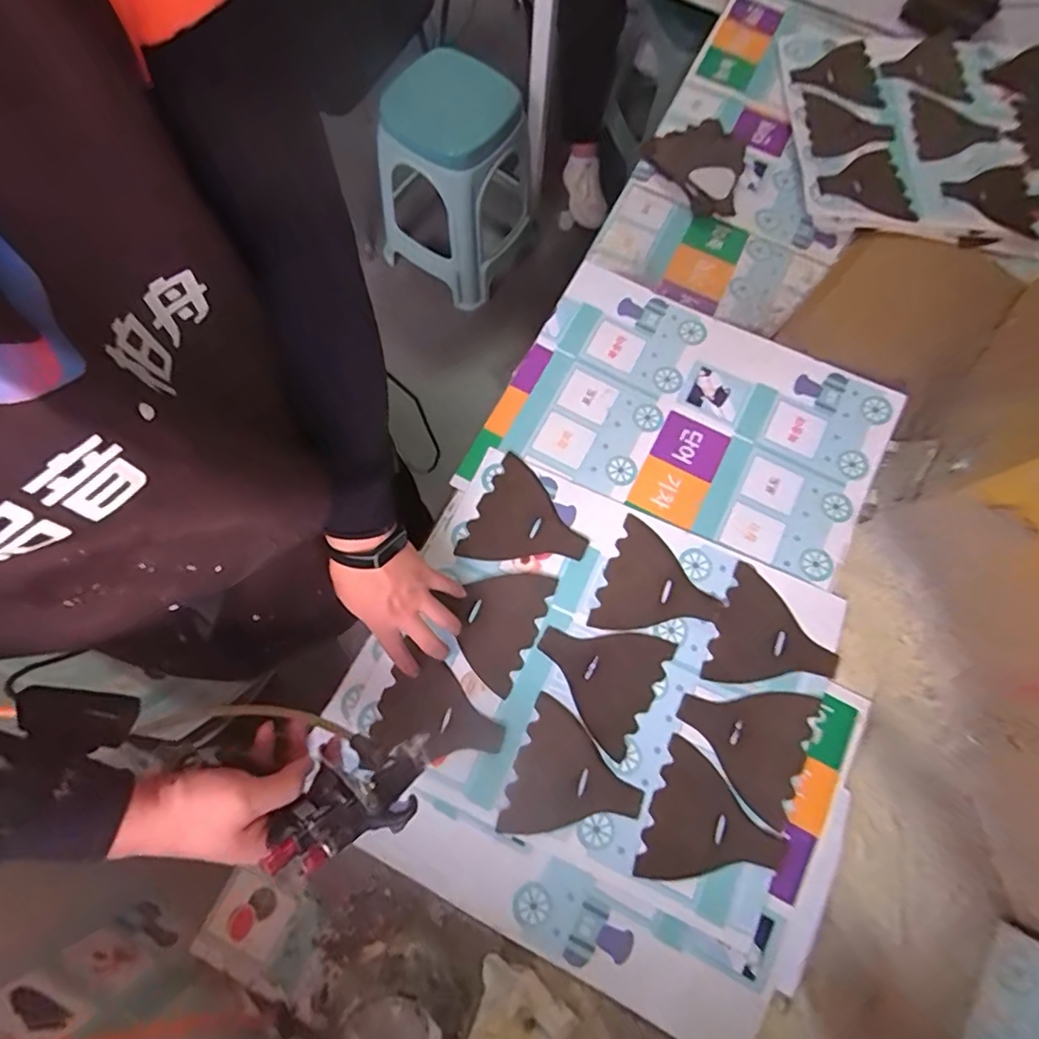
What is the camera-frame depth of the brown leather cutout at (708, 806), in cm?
58.0
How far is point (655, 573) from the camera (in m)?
0.649
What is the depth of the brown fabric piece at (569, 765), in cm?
59.2
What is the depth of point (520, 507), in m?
0.666
